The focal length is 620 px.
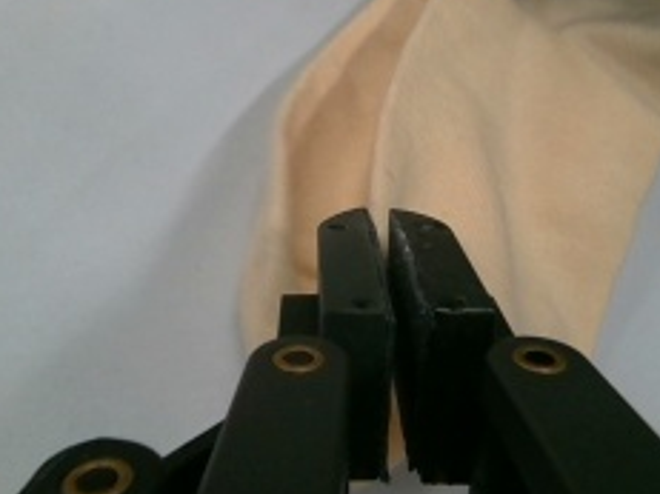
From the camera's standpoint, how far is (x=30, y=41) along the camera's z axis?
0.147 m

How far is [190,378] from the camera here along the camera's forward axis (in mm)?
124

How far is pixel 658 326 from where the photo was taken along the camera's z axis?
0.159 meters

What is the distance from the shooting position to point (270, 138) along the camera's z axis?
151 mm

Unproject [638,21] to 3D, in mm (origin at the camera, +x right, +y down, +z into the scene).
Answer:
(94, -69, 190)

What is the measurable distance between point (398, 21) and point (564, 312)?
8.8cm

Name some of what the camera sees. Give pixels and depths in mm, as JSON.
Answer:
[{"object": "sock", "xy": [527, 95], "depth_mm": 172}]

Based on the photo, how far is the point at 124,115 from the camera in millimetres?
145

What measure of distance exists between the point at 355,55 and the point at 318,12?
0.99 inches

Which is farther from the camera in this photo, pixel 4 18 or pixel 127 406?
pixel 4 18

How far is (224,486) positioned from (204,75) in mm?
122

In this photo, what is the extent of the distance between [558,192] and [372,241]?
8.5cm

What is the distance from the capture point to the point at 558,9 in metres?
0.185

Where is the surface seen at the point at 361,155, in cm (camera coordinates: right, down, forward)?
(0.7, -2.1, 14.5)

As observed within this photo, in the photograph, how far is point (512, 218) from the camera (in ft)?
0.497

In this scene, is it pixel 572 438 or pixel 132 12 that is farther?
pixel 132 12

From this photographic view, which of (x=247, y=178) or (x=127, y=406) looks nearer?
(x=127, y=406)

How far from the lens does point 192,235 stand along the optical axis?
13.7 cm
